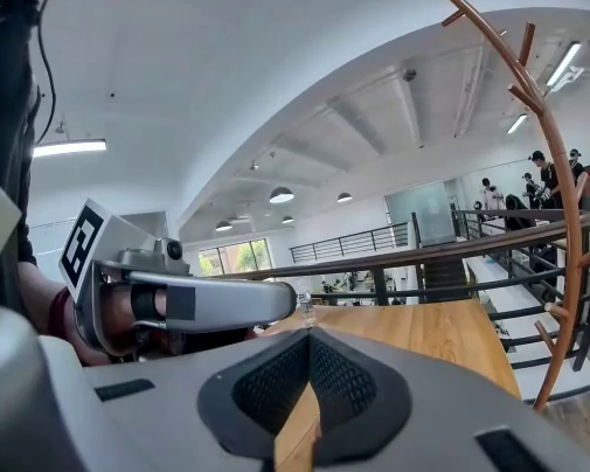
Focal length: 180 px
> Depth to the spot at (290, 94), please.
106 centimetres
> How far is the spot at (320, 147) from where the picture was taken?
431 centimetres
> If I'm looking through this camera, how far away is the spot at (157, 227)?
321 centimetres
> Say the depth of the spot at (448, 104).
258 centimetres
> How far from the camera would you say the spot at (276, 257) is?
743 centimetres
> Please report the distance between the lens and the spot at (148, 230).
311 centimetres
